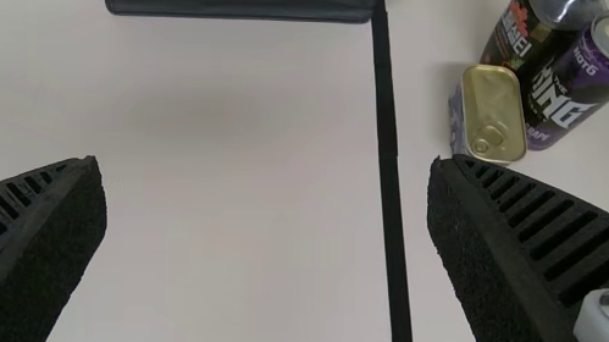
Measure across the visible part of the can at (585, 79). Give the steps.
Real size ≈ 5.2 cm
Opposite edges: (565, 53), (603, 103)
Size in the image = sqrt((603 - 565)^2 + (103 - 53)^2) = 63 px
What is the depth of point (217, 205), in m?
0.44
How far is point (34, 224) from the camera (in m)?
0.09
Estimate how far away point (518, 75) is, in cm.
45.9
